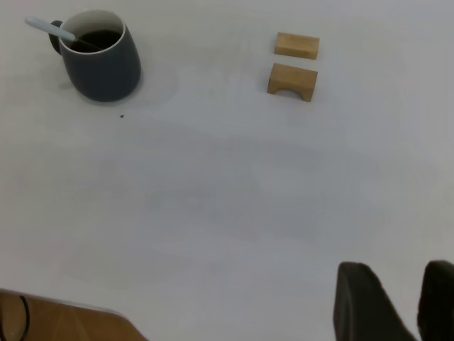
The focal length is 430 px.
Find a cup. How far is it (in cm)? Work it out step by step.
Pixel: (100, 67)
Edge pixels: (66, 70), (131, 38)
Size in the image = √((131 - 66)² + (70 - 38)²) = 72 px
Real size ≈ 8.8 cm
Depth = focal length · real size / size in the image = 430 · 8.8 / 72 = 52.6 cm
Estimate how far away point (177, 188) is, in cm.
51.3
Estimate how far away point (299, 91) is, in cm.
57.6
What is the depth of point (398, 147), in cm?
54.5
